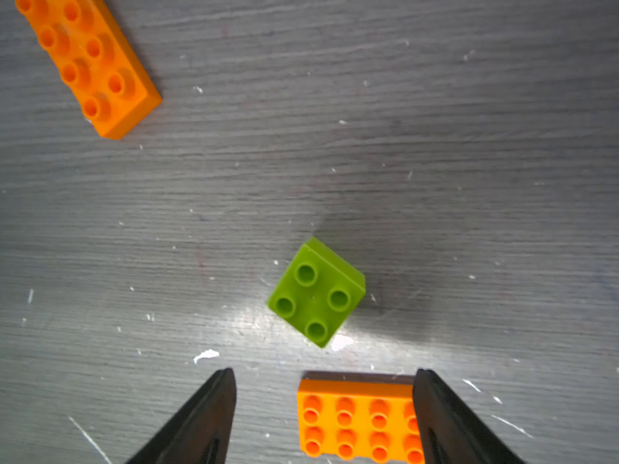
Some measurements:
For someone standing behind the camera and facing the same way, is the orange oblong base brick at pixel (78, 33) to their right or left of the lime green square brick at pixel (320, 289)? -> left
As the camera sees it, on which side, right or left, is the orange oblong base brick at pixel (78, 33) free to be touched without a sideways swipe also catching the lime green square brick at pixel (320, 289)? -> left
